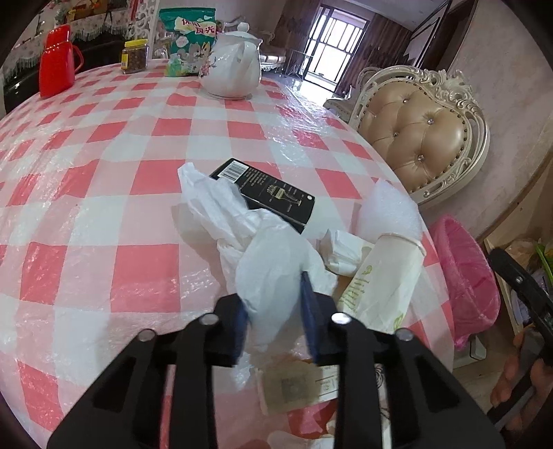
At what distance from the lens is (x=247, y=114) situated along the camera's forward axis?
1.110 ft

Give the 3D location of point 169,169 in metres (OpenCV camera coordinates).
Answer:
(-0.115, -0.062, 0.205)

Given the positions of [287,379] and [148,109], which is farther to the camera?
[148,109]

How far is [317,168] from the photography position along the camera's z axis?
284mm

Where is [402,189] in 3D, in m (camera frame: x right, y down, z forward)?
(0.238, -0.070, 0.345)

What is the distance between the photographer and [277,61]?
12.184 feet

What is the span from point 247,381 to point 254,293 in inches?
2.73

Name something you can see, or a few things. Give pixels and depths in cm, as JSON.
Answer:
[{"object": "crumpled white plastic bag", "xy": [263, 263], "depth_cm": 10.6}, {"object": "printed paper slip", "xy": [297, 385], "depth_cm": 10.2}, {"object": "black carton", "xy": [273, 195], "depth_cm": 16.4}, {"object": "paper cup", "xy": [384, 276], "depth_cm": 13.1}]

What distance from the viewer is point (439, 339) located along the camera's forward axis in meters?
0.164

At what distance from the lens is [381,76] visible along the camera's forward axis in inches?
23.44

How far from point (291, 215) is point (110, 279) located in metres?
0.148

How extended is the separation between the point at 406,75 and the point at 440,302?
2.545ft

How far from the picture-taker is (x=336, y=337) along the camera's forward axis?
0.232 feet

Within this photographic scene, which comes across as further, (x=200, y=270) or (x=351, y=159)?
(x=351, y=159)

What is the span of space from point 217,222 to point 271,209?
0.149 feet

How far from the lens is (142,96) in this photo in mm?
308

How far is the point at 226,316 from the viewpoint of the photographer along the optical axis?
0.270 feet

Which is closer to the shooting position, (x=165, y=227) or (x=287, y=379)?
(x=287, y=379)
